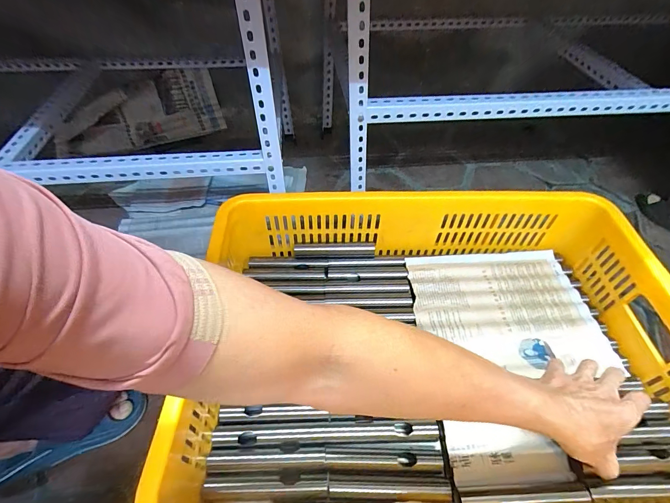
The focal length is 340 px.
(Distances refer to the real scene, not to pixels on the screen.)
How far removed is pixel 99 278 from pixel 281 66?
0.965 m

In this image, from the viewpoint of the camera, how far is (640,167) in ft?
3.500

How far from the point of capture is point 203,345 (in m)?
0.190

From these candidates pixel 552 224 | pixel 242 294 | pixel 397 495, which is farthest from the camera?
pixel 552 224

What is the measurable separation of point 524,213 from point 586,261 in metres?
0.128

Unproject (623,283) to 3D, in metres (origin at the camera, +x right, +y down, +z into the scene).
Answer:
(0.415, 0.046, 0.496)

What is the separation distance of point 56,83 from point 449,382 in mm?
1269

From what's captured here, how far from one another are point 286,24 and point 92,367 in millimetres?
1004

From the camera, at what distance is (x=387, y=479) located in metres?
0.401

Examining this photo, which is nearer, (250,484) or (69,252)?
(69,252)

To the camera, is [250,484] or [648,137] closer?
[250,484]

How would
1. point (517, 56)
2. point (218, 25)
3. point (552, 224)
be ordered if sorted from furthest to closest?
point (517, 56) → point (218, 25) → point (552, 224)

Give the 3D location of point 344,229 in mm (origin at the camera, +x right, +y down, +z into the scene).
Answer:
(17, -37, 583)

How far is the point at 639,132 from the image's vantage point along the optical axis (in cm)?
102.4

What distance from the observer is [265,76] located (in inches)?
20.97

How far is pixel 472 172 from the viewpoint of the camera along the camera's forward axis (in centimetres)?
108.6

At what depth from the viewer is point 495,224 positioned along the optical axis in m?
0.581

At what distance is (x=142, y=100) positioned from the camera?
1055 mm

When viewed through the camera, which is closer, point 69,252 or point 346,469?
point 69,252

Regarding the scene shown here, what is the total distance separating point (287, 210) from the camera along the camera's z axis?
548mm

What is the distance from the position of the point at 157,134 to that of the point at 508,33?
3.664ft

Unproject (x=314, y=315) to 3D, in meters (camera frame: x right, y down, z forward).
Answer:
(-0.014, 0.045, 0.240)

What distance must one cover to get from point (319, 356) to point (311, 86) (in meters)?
1.058
